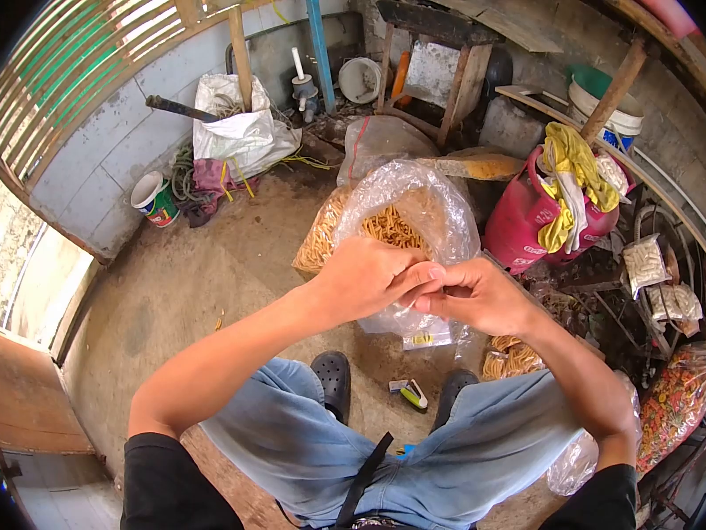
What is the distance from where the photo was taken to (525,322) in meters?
0.222

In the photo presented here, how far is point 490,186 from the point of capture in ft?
2.791

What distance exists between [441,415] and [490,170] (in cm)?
69.3

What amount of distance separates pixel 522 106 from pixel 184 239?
1.441 meters

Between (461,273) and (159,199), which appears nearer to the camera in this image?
(461,273)

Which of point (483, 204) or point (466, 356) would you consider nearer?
point (466, 356)

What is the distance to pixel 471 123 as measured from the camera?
1.121m

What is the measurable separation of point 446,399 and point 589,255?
3.052 ft

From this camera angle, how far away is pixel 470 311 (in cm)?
22.9

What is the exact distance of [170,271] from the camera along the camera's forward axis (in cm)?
89.6

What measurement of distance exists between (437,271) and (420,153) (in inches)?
29.08

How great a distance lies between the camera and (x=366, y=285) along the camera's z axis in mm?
246

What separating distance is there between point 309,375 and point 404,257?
40.4 cm

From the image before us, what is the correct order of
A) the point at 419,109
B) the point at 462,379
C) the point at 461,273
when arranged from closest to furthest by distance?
the point at 461,273, the point at 462,379, the point at 419,109

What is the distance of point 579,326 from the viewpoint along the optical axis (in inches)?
29.39

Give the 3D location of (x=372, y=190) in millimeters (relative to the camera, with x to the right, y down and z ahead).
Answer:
(42, -165, 582)

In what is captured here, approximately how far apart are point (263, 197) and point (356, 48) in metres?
1.135

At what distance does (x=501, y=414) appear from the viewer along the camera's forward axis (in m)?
0.319

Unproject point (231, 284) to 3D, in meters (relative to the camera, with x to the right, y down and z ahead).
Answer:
(-0.415, 0.065, 0.854)

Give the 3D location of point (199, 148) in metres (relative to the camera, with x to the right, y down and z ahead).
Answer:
(-0.592, -0.453, 0.853)

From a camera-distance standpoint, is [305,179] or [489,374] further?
[305,179]

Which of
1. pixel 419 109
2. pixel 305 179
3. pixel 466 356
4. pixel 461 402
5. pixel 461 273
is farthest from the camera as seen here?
pixel 419 109

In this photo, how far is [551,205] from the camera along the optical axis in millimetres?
466
